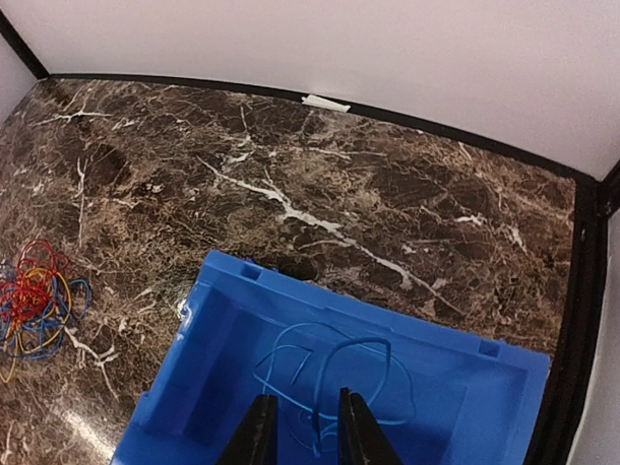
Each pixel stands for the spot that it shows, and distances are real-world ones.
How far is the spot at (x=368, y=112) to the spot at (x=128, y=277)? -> ~33.6 centimeters
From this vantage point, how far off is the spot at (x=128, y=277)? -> ~33.7 centimeters
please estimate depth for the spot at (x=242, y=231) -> ~33.9 centimeters
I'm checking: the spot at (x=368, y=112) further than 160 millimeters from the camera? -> yes
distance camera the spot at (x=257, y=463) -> ~6.3 centimeters
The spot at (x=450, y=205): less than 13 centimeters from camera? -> no
